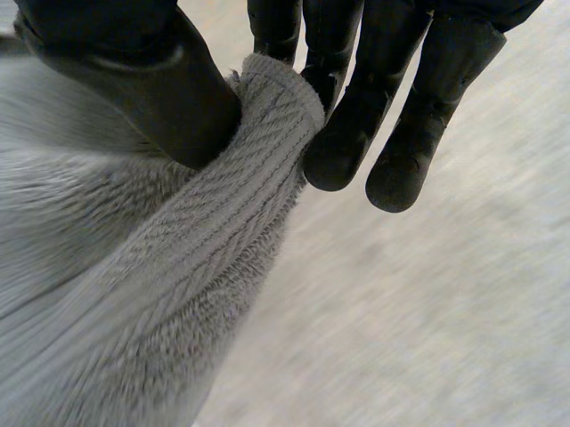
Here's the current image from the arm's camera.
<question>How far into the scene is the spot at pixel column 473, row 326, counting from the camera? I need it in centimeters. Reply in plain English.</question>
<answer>Looking through the camera, the spot at pixel column 473, row 326 is about 47.9 centimetres away.</answer>
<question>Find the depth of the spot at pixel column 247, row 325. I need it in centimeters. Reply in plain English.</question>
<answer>The distance between the camera and the spot at pixel column 247, row 325 comes out to 54.4 centimetres.</answer>
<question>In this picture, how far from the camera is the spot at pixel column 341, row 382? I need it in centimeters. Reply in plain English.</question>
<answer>The spot at pixel column 341, row 382 lies at roughly 49.8 centimetres from the camera.</answer>
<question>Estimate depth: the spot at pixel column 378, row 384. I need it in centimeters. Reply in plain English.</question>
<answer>Measured from the camera, the spot at pixel column 378, row 384 is 48.8 centimetres away.</answer>
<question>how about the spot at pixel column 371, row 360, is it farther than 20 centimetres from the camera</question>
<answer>Yes</answer>
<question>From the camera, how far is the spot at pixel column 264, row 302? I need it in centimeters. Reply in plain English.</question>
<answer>The distance between the camera and the spot at pixel column 264, row 302 comes out to 54.6 centimetres.</answer>
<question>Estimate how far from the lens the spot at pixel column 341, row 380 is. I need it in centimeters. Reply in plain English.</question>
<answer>The spot at pixel column 341, row 380 lies at roughly 49.9 centimetres from the camera.</answer>
